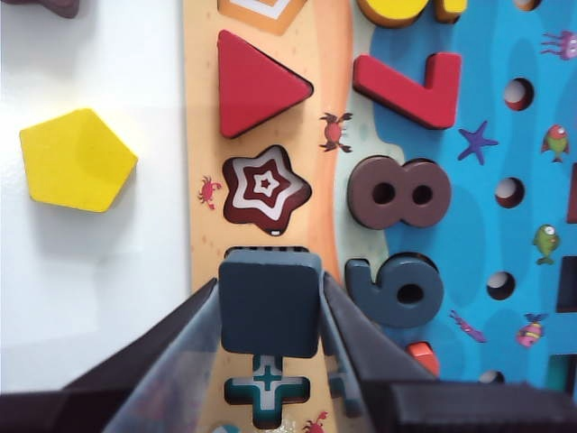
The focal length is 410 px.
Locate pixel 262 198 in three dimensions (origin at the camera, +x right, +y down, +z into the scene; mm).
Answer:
(-12, -6, 161)

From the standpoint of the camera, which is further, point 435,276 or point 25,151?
point 435,276

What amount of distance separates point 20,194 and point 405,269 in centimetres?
14.7

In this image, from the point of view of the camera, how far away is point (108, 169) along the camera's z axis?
0.147m

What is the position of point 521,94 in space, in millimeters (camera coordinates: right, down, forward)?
(90, -48, 163)

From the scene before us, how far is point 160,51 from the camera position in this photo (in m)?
0.151

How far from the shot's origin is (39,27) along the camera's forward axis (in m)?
0.143

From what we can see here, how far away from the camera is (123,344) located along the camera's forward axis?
16.6 cm

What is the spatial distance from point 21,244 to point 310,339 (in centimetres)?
11.6

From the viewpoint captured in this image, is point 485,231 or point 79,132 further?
point 485,231

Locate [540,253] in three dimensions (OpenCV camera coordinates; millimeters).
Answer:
(103, 16, 173)

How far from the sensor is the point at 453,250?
16.9cm

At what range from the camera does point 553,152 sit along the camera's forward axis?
165mm

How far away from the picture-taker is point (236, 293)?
11.3cm

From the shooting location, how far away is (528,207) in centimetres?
16.9

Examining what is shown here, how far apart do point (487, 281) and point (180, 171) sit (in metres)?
0.134

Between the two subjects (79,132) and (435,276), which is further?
(435,276)

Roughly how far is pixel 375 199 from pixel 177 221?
0.256 ft

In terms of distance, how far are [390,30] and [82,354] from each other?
6.80 inches

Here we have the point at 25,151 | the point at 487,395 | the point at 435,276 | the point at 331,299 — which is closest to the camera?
the point at 487,395

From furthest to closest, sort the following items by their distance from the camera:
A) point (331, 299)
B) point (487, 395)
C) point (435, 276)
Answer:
point (435, 276) > point (331, 299) > point (487, 395)

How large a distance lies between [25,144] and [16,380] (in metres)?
0.094

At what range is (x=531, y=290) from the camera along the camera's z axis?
0.176 meters
